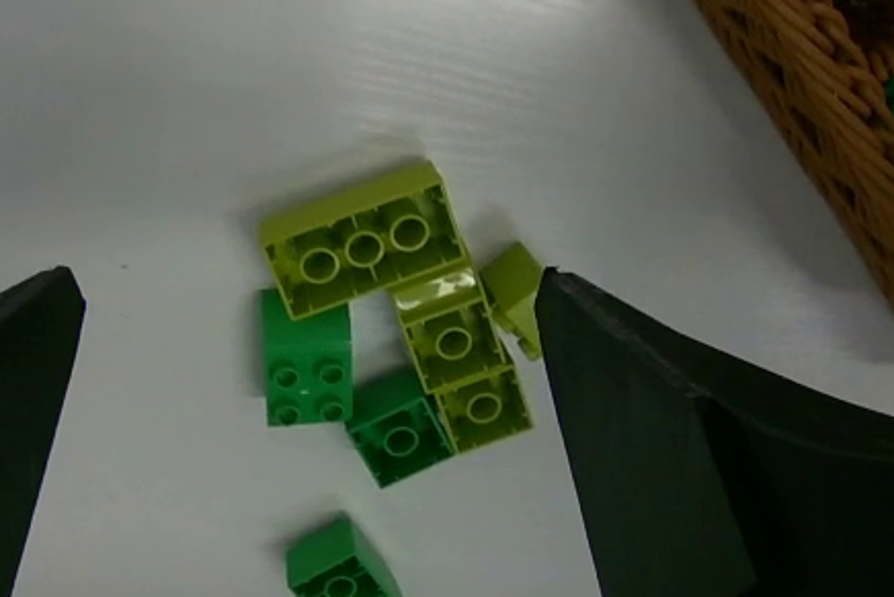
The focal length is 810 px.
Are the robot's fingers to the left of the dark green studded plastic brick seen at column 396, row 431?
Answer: yes
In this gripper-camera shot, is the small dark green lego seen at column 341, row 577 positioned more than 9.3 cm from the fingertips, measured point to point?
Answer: yes
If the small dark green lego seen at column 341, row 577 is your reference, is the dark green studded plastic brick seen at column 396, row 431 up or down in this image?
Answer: up
